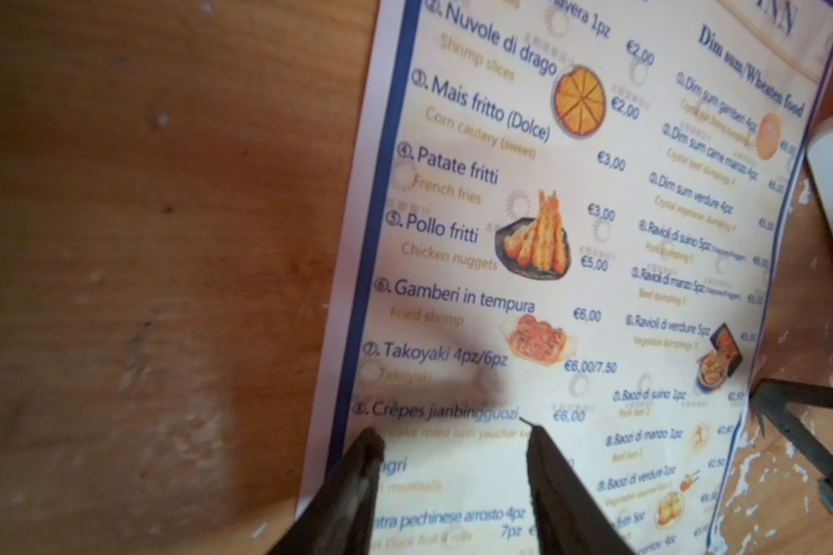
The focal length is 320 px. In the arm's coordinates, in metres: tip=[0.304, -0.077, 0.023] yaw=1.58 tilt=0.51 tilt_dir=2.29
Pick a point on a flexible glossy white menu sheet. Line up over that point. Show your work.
Flexible glossy white menu sheet: pixel (583, 127)
Spot straight below the gripper: (442, 426)
Error right in the picture ≈ 0.050 m
Error up in the picture ≈ 0.090 m
Picture right, in the arm's axes = (cos(yaw), sin(yaw)) = (cos(1.58), sin(1.58)) = (-0.009, 1.000)
Picture up, in the arm's axes = (-sin(yaw), cos(yaw)) = (-1.000, -0.009)
Move = error right × picture right + error up × picture up = 0.050 × (-0.009, 1.000) + 0.090 × (-1.000, -0.009) = (-0.090, 0.049) m
Goal = tip + move = (0.304, -0.077) + (-0.090, 0.049) = (0.214, -0.028) m
Length of the move = √((-0.090)² + 0.049²) = 0.102 m
Lined up before moving (within 0.02 m)? 0.102 ≥ 0.02, so no
